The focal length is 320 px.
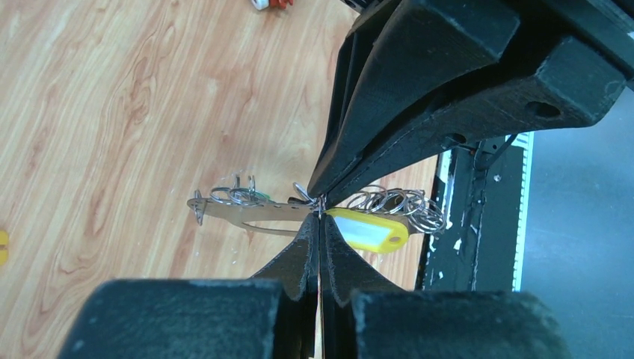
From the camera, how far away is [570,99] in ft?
0.229

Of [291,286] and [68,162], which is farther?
[68,162]

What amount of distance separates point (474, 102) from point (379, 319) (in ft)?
0.238

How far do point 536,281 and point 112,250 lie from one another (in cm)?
50.2

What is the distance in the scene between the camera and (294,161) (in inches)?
15.16

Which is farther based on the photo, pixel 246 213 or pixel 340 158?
pixel 246 213

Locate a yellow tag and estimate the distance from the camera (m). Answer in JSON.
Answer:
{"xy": [369, 231], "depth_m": 0.155}

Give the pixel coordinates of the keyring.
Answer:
(247, 212)

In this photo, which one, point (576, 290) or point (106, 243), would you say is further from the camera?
point (576, 290)

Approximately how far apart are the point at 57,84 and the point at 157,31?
0.124 meters

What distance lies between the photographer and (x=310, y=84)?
40.6 centimetres

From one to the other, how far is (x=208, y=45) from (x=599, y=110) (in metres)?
0.408

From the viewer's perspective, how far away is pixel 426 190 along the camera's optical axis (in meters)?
0.411

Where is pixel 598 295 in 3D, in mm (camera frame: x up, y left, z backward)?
(-148, -363, -421)

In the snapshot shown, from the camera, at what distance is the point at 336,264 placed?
89 mm

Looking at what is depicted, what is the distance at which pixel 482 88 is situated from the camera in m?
0.081

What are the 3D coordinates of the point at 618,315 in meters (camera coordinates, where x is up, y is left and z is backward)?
(-0.174, -0.389, -0.421)

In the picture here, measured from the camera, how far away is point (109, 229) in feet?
1.108

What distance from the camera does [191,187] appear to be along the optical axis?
0.360 meters
